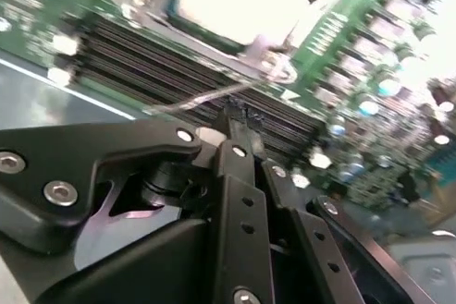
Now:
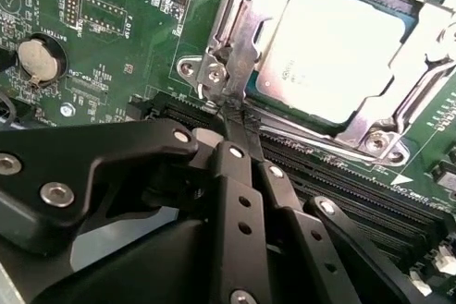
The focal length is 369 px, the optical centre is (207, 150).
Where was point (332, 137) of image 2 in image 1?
[237, 57]
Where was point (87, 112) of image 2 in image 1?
[20, 27]
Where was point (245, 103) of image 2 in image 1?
[166, 24]
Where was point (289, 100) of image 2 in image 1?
[203, 22]
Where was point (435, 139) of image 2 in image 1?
[313, 60]
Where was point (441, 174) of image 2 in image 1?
[317, 89]
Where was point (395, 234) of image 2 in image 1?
[285, 139]
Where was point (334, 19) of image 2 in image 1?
out of view
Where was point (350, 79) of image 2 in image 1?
[248, 7]
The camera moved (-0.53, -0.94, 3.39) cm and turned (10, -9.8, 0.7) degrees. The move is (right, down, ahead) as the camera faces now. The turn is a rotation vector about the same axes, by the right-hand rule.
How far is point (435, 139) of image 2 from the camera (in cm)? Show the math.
Same point in image 1: (313, 60)
Lens distortion: small
Without the rotation = (313, 60) rotated by (-10, 9.8, -0.7) degrees = (381, 121)
Disparity in x = 381 - 435 = -54 px
Pixels from centre = 381 - 207 = 174 px
Depth = (focal length × move right - pixels from centre × move ahead) / disparity = (369 × (-0.53) - 174 × 3.39) / (-54) = (-195.57 - 589.86) / (-54) = -785.43 / (-54) = 14.5 cm
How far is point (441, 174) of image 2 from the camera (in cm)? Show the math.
Same point in image 1: (317, 89)
Lens distortion: small
Without the rotation = (317, 89) rotated by (-10, 9.8, -0.7) degrees = (388, 150)
Disparity in x = 388 - 441 = -53 px
Pixels from centre = 388 - 207 = 181 px
Depth = (focal length × move right - pixels from centre × move ahead) / disparity = (369 × (-0.53) - 181 × 3.39) / (-53) = (-195.57 - 613.59) / (-53) = -809.16 / (-53) = 15.3 cm
